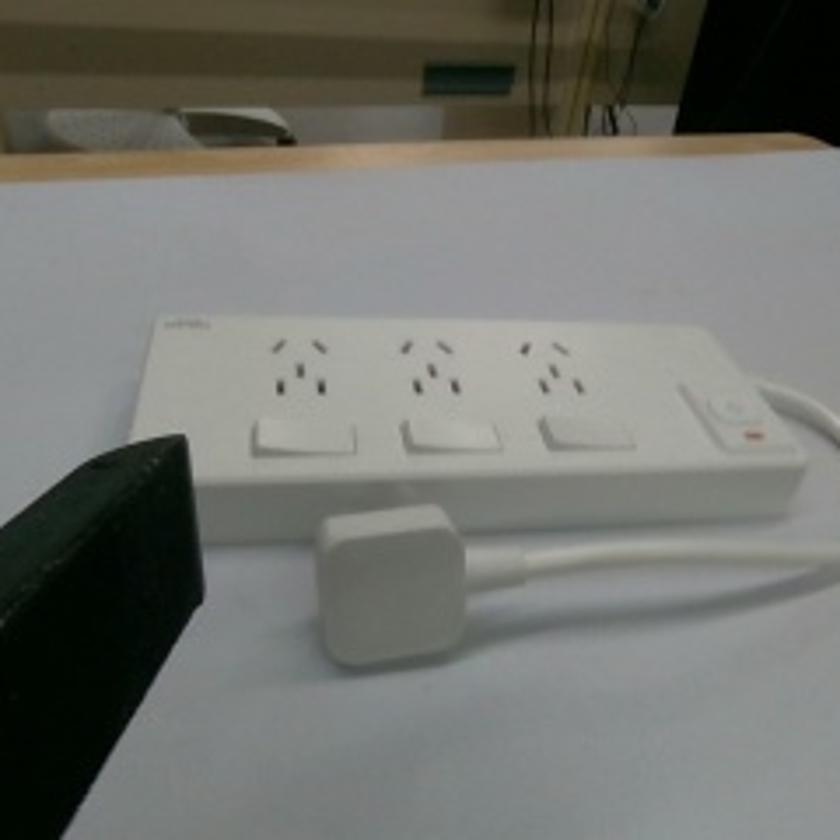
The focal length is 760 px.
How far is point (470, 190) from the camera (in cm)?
45.7
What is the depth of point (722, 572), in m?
0.237
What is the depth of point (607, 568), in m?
0.232
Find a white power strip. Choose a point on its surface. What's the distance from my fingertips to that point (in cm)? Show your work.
Where the fingertips would meet: at (520, 470), depth ≈ 11.4 cm
White power strip: at (523, 425), depth ≈ 24.2 cm
Forward = object depth - fingertip depth = 24.2 - 11.4 = 12.8 cm
Right of the fingertips ≈ 1.2 cm
Down from the fingertips ≈ -0.6 cm
Distance = √(forward² + right² + down²) = √(12.8² + 1.2² + (-0.6)²) = 12.9 cm
